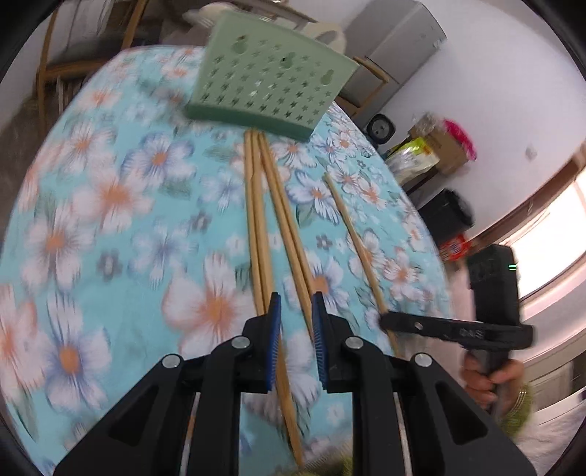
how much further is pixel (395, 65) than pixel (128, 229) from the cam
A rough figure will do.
4 feet
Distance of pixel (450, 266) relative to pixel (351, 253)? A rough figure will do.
7 feet
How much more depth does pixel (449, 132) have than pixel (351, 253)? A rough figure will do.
4 feet
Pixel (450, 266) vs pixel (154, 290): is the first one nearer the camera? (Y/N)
N
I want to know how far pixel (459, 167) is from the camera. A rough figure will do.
5 feet
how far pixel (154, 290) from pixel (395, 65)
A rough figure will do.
8 feet
